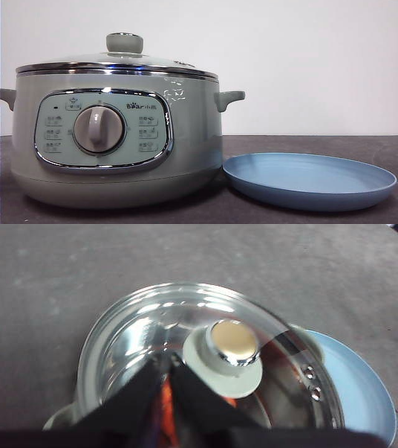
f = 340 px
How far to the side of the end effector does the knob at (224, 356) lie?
right by 44 mm
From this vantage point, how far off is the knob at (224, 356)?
approx. 254 mm
